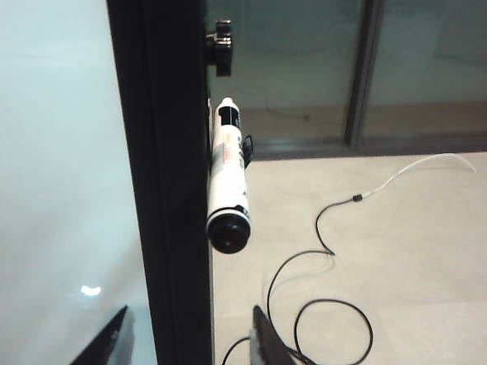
Q: Would the black knob at pixel (x=219, y=46) remain out ahead of the end effector after it moves 18 cm forward? Answer in JSON.
A: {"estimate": false}
Q: Tell the distance of the fingers tips to the marker pen at pixel (x=229, y=175). (in cm) Answer in JSON.
A: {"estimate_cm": 6.5}
Q: In the wrist image, what vertical offset does the black knob at pixel (x=219, y=46) have from the end effector's pointing axis (cm)? Answer in JSON. Use signs: + is down.
A: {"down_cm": -4.5}
